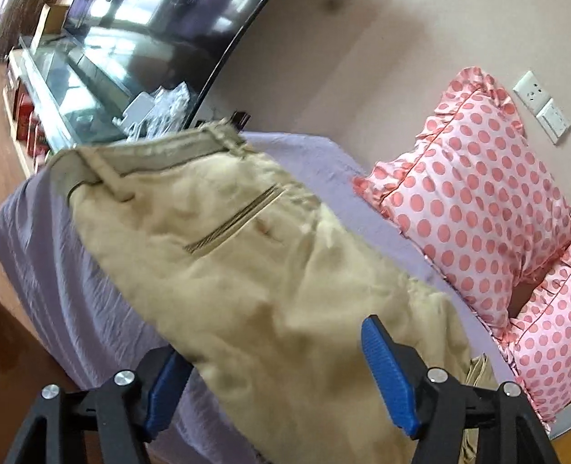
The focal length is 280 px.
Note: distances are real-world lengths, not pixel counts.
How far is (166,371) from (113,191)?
10.8cm

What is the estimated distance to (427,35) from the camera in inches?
19.19

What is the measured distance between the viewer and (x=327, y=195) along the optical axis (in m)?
0.356

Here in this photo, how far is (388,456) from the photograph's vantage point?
0.105 meters

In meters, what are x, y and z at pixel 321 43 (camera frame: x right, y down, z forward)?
(0.092, -0.487, 0.594)

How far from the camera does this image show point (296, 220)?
0.724 ft

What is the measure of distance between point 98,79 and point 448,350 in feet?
4.192

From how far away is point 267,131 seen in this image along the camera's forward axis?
73.9 centimetres

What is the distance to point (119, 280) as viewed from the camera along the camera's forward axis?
3.99 inches

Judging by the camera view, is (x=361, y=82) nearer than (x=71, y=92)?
Yes

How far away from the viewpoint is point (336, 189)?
391mm

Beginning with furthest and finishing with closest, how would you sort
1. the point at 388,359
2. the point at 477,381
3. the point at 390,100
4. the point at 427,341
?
the point at 390,100
the point at 477,381
the point at 427,341
the point at 388,359

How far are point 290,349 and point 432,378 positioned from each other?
69 millimetres

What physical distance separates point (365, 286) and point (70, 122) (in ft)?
3.062

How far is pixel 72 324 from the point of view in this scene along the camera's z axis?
142mm

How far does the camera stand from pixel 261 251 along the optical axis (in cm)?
16.9

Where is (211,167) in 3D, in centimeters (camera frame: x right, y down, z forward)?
(-5.6, -4.9, 20.1)

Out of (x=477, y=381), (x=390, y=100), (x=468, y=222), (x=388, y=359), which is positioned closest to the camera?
(x=388, y=359)

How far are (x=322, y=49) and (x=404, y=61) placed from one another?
0.680ft

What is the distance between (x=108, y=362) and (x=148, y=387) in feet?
0.386

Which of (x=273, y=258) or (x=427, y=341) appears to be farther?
(x=427, y=341)

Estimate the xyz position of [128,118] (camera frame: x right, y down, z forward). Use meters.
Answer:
(-0.392, -0.293, 0.579)

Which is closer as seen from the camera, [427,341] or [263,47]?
[427,341]
